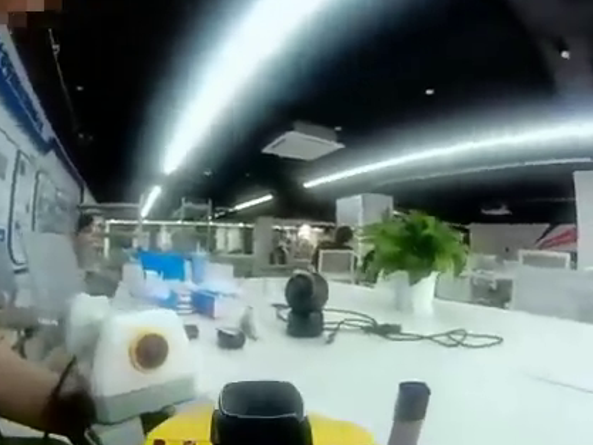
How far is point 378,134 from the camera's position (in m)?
3.671

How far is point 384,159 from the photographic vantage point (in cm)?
418.4

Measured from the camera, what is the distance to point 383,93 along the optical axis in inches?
109.88

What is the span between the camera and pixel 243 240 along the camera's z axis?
203.34 inches

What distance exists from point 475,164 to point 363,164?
1.703 meters

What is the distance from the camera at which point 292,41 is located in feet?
7.037

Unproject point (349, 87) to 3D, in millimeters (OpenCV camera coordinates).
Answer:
(532, -1358, 2762)

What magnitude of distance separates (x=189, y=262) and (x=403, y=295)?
1.021 metres

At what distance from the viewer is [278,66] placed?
8.119 ft

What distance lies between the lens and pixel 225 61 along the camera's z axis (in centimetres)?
233.8

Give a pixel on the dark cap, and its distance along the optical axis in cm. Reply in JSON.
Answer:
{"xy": [260, 438], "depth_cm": 7.6}

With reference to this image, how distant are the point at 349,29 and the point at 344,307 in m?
2.088

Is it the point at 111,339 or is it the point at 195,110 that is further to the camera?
the point at 195,110

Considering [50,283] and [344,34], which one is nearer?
[50,283]

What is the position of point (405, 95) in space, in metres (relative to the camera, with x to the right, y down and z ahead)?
(1.127, -1.334, 2.775)

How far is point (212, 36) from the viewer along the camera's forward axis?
1998 millimetres

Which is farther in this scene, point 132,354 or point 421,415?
point 421,415

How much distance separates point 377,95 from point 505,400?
121.04 inches
